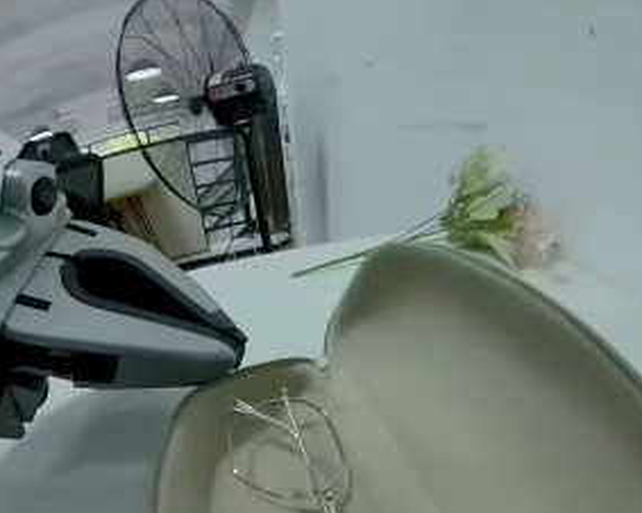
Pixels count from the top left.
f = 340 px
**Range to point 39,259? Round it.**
14 centimeters

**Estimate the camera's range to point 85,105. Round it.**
357 centimeters

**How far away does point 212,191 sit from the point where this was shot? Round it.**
286 centimeters

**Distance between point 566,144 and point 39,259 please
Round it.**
46 centimeters

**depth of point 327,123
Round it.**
118 centimeters

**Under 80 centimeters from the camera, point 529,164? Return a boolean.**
true

